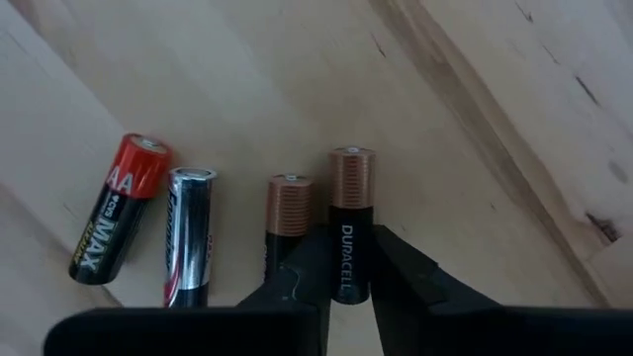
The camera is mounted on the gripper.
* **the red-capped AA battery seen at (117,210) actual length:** 4.9 cm
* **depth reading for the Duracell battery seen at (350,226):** 9.0 cm
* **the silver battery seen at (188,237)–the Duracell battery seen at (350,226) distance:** 4.8 cm
